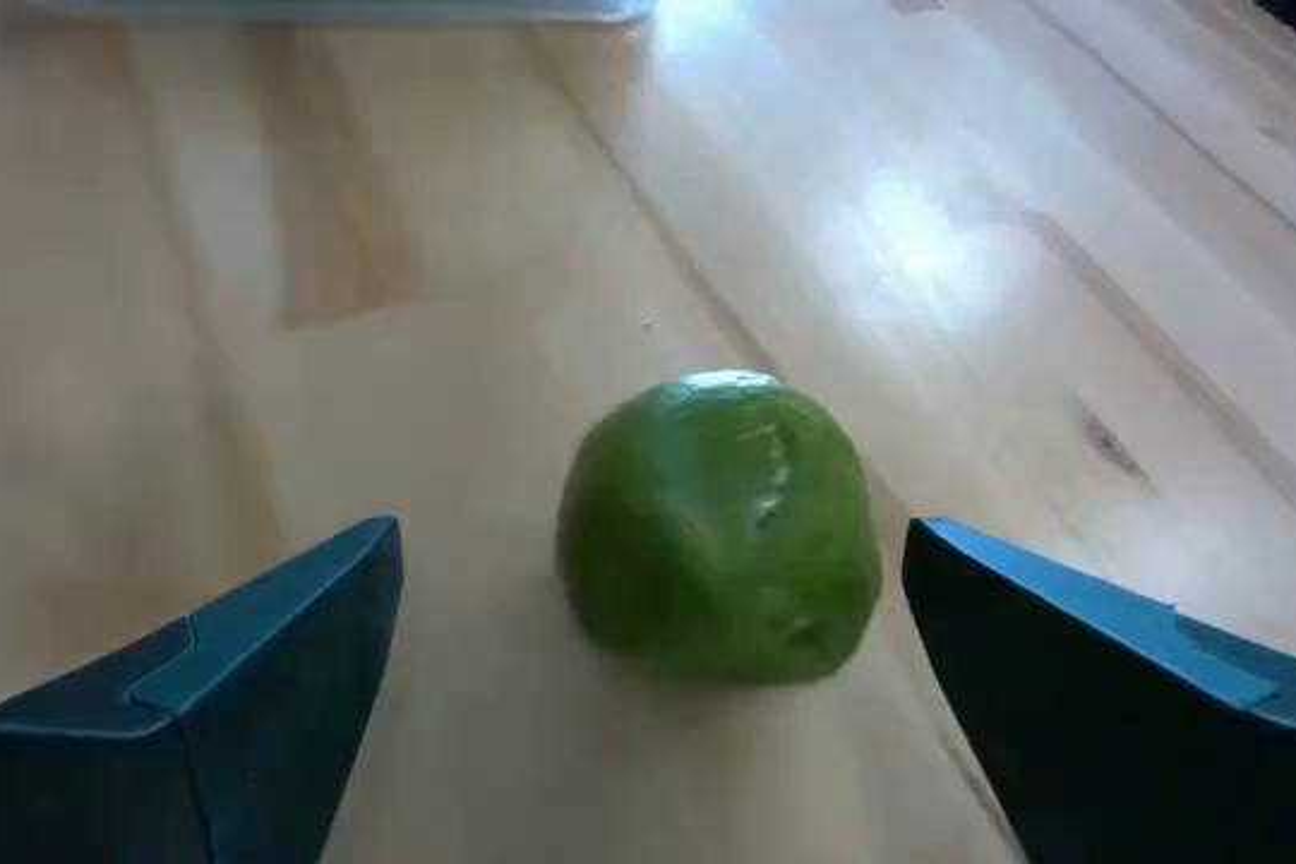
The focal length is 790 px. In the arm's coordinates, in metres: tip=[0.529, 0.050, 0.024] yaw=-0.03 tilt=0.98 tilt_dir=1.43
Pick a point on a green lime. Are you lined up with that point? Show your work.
Green lime: pixel (716, 531)
Where the gripper would land if it went straight down: (674, 568)
Gap right in the picture ≈ 0.003 m
Gap up in the picture ≈ -0.001 m
Picture right, in the arm's axes = (cos(yaw), sin(yaw)) = (cos(-0.03), sin(-0.03)) = (1.000, -0.030)
Picture up, in the arm's axes = (-sin(yaw), cos(yaw)) = (0.030, 1.000)
Move = gap right × picture right + gap up × picture up = 0.003 × (1.000, -0.030) + (-0.001) × (0.030, 1.000) = (0.003, -0.001) m
Goal = tip + move = (0.529, 0.050) + (0.003, -0.001) = (0.532, 0.049) m
Distance to move = √(0.003² + (-0.001)²) = 0.003 m
Lined up (within 0.02 m)? 0.003 < 0.02, so yes
